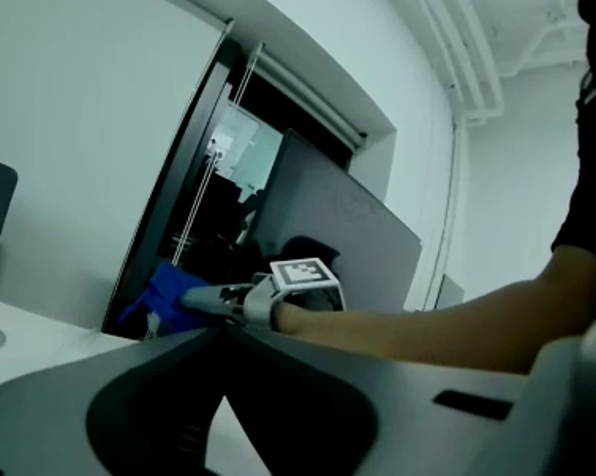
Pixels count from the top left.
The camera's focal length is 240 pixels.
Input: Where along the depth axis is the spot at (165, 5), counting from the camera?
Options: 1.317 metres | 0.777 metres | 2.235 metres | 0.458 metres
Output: 0.458 metres
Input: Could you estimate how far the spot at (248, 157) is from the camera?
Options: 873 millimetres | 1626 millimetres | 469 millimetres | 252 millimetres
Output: 873 millimetres
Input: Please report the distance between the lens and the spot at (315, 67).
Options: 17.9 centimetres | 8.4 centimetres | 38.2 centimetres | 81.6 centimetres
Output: 81.6 centimetres
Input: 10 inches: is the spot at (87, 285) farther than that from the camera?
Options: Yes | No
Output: Yes
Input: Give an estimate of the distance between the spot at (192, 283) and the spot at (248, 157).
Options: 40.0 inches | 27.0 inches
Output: 27.0 inches
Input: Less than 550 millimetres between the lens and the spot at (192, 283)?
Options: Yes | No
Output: Yes
